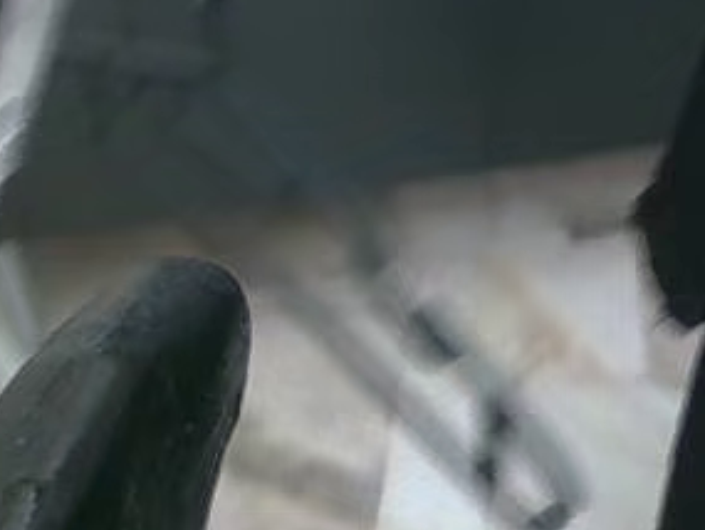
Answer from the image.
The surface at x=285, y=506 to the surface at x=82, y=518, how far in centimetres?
113.0
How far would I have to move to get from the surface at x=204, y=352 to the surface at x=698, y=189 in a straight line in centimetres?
58.3
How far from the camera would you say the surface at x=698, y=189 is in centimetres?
62.1
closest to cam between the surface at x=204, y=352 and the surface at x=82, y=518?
surface at x=82, y=518
